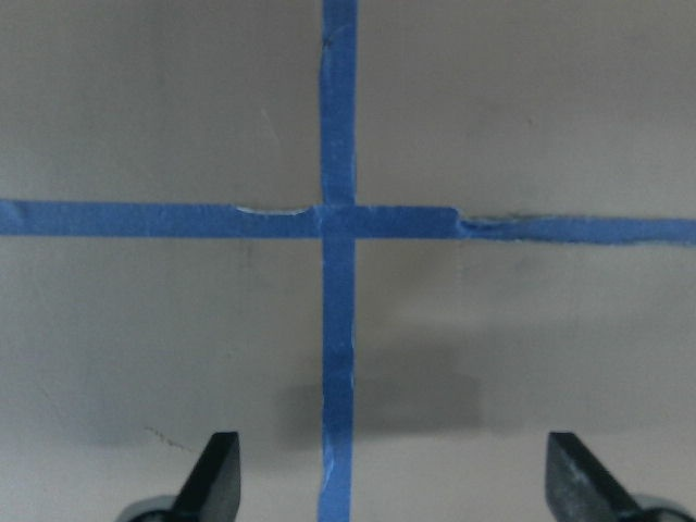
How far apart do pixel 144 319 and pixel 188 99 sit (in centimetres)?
6.9

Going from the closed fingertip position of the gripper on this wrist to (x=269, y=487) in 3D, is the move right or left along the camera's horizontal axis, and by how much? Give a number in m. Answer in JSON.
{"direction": "left", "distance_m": 0.040}

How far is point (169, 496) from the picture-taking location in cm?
16.7

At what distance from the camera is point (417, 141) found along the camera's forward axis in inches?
6.14

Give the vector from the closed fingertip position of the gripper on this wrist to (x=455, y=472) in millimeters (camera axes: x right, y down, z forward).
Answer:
(24, 15, 14)

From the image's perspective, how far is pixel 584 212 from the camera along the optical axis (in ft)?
0.538

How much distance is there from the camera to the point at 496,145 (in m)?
0.158

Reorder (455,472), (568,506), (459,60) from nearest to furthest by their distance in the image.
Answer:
(568,506), (459,60), (455,472)

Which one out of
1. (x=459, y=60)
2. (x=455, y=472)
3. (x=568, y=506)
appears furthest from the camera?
(x=455, y=472)

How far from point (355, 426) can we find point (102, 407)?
0.082m

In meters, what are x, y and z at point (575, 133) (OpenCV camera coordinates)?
(0.071, -0.040, 0.160)

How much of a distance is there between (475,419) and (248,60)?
0.449 ft

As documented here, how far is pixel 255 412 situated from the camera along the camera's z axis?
16.5cm

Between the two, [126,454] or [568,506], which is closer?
[568,506]

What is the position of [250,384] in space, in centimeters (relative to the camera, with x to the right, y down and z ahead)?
(-3.3, 4.0, 16.4)

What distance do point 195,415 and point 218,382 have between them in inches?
0.54

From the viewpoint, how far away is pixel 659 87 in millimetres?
160

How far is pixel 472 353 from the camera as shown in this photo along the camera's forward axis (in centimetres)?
16.9

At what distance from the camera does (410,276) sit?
0.533ft

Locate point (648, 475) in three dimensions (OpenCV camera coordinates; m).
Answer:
(0.107, 0.078, 0.182)

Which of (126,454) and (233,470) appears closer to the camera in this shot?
(233,470)

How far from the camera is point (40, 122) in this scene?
5.74 inches

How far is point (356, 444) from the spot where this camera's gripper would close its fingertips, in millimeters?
15

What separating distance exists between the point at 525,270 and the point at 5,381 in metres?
0.169

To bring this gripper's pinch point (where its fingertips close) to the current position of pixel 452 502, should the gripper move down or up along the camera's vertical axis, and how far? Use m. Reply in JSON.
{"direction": "down", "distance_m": 0.027}

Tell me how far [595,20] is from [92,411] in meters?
0.200
